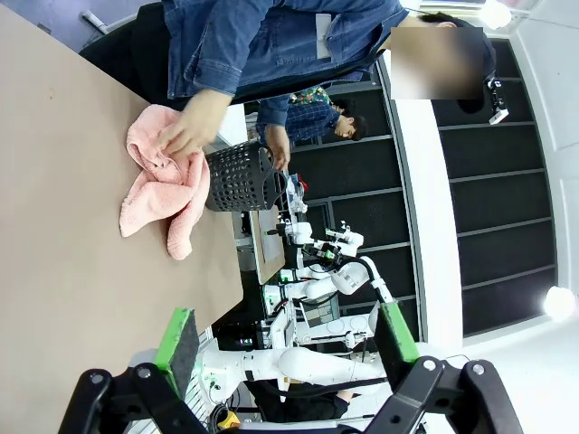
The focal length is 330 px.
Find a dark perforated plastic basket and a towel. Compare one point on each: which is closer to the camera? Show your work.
Dark perforated plastic basket: at (246, 181), depth ≈ 95.2 cm
Towel: at (172, 185), depth ≈ 69.0 cm
Depths: 69.0 < 95.2
Closer to the camera: towel
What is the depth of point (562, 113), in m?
3.07
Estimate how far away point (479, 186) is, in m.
4.03
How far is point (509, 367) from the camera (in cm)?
329.9
